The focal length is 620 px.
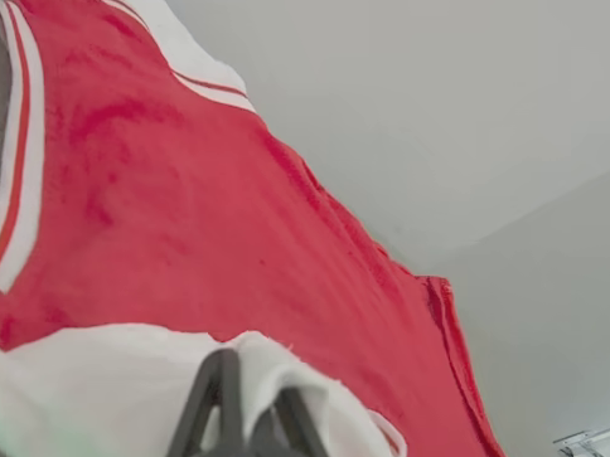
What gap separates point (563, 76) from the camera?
26.99 inches

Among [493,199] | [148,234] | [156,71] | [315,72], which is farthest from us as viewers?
[493,199]

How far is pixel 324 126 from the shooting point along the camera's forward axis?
0.690 meters

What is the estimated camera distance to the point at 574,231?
88.1 cm

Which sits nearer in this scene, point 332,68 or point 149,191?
point 149,191

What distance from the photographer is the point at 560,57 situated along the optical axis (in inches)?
26.27

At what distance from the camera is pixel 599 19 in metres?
0.639

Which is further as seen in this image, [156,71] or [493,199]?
[493,199]

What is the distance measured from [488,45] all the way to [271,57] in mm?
214

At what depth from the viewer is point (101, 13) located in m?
0.292

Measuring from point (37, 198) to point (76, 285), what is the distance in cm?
3.8

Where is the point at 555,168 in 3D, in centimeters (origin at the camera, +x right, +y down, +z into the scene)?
(29.6, -7.3, 78.8)

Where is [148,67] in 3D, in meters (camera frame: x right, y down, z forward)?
(-0.076, -0.078, 0.299)

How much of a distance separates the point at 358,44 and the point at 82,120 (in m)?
0.425

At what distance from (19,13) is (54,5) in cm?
2.9

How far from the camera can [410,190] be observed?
2.579ft

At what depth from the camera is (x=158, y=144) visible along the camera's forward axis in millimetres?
274

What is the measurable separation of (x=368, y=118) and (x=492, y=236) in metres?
0.285

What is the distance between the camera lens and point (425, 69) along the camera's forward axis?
0.655 meters

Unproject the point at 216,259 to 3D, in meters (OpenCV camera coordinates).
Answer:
(-0.040, 0.013, 0.272)

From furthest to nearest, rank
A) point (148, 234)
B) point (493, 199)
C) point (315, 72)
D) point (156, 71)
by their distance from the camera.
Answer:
point (493, 199) > point (315, 72) > point (156, 71) > point (148, 234)

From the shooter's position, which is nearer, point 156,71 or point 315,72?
point 156,71

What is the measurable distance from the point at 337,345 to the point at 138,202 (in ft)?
0.508
